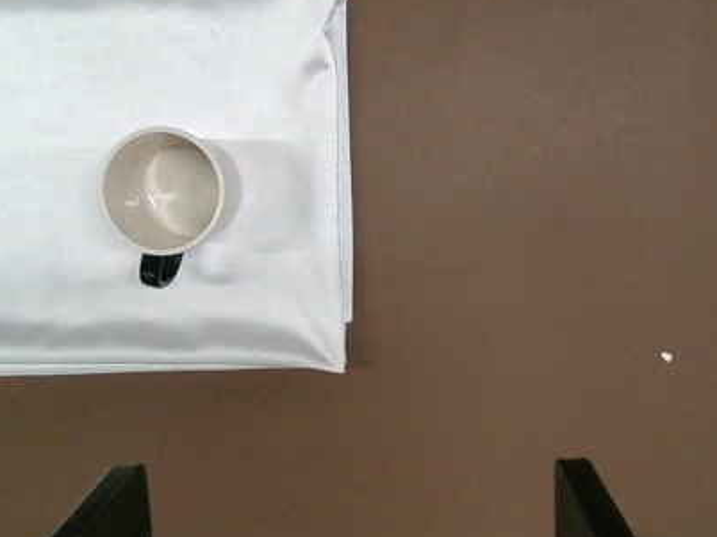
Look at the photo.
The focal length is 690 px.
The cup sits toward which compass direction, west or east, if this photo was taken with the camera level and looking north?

West

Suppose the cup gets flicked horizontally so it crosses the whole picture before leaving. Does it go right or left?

Right

